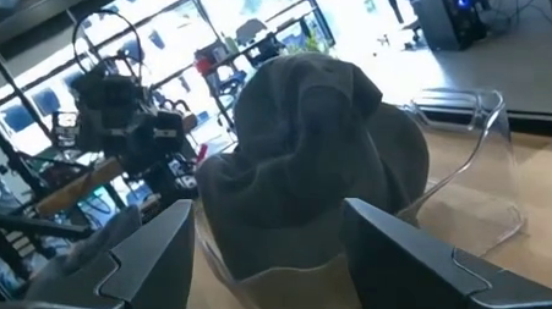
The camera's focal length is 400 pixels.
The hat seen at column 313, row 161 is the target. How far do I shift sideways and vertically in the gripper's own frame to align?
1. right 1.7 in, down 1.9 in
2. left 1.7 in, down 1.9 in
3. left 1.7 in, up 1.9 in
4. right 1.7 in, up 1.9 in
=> 1.
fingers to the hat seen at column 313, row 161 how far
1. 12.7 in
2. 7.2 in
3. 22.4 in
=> 2.
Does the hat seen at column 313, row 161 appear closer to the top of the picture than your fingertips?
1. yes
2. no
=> 1.
